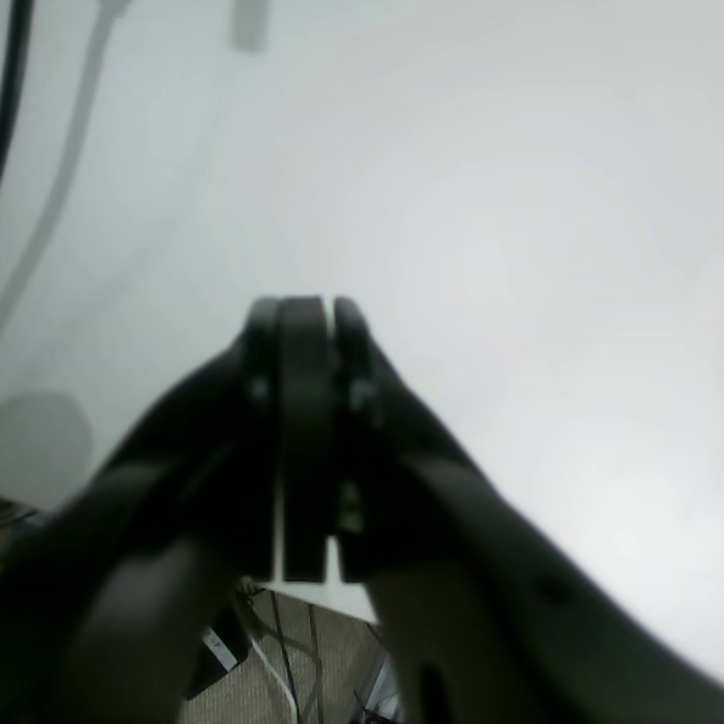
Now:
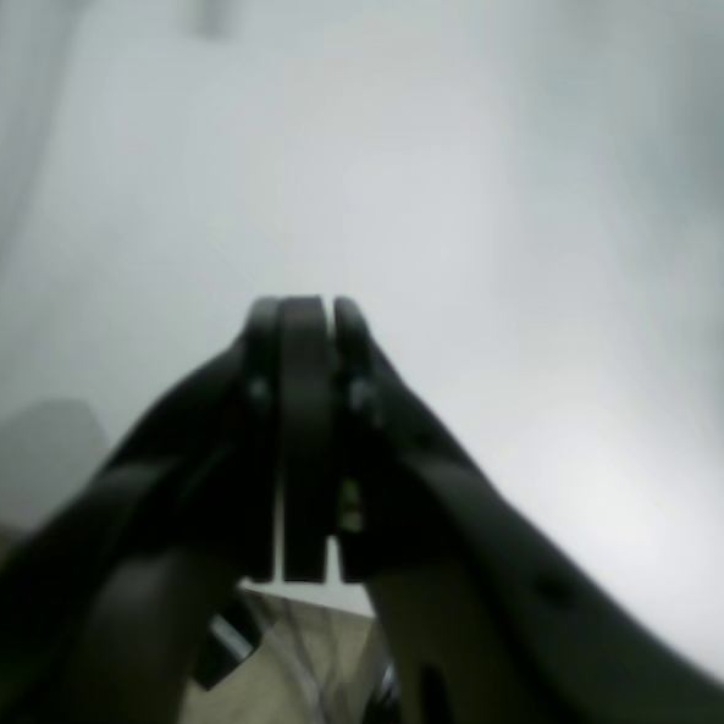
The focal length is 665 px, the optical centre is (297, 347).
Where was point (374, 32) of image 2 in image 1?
[406, 41]
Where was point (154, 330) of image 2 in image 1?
[184, 329]
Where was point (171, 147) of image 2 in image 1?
[205, 150]
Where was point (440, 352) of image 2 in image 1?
[465, 358]
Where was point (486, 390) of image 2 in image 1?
[510, 396]
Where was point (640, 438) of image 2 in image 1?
[663, 449]
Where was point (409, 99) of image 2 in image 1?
[439, 108]
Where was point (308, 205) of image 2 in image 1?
[337, 210]
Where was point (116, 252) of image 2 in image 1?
[149, 252]
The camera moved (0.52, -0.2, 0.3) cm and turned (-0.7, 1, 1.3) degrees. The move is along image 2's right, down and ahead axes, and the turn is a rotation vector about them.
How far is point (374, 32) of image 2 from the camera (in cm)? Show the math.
Match in image 1: (406, 41)
Lens distortion: small
Without the rotation = (406, 41) rotated by (0.7, -1, -1.3) degrees = (388, 30)
Parallax in x = 388 - 374 = 14 px
Pixels from centre = 388 - 297 = 91 px
Depth = (focal length · move right - pixels from centre · move ahead) / parallax = (665 · 0.52 - 91 · 0.3) / 14 = (345.8 - 27.3) / 14 = 318.5 / 14 = 22.8 cm
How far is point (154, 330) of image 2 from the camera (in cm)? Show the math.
Match in image 1: (184, 329)
Lens distortion: small
Without the rotation = (184, 329) rotated by (0.7, -1, -1.3) degrees = (172, 324)
Parallax in x = 172 - 154 = 18 px
Pixels from centre = 172 - 297 = -125 px
Depth = (focal length · move right - pixels from centre · move ahead) / parallax = (665 · 0.52 - (-125) · 0.3) / 18 = (345.8 - (-37.5)) / 18 = 383.3 / 18 = 21.3 cm
